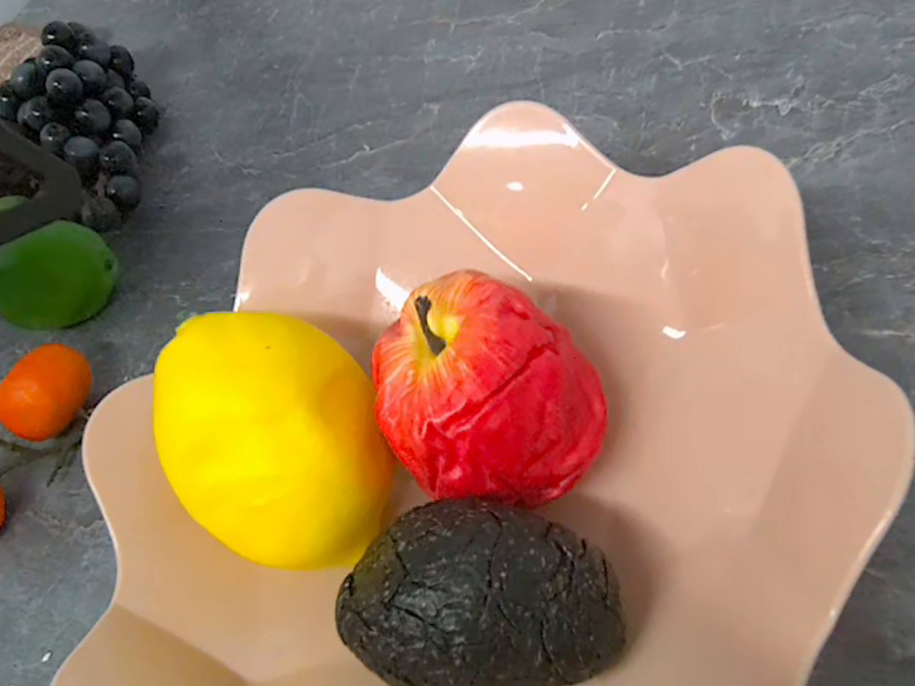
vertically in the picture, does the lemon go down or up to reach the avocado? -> down
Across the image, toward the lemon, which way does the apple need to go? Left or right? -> left
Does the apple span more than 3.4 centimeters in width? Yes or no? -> yes
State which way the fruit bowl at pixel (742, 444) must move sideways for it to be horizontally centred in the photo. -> left
